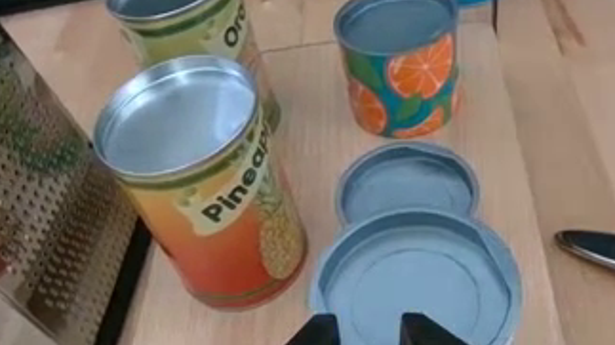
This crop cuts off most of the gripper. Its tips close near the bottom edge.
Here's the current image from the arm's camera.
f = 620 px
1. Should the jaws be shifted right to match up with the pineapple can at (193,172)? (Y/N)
N
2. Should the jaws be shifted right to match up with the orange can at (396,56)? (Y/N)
Y
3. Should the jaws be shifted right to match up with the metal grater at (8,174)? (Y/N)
N
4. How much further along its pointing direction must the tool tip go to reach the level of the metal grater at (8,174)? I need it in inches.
Close to 7.4 in.
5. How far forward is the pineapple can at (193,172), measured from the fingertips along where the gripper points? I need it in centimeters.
Close to 12.2 cm.
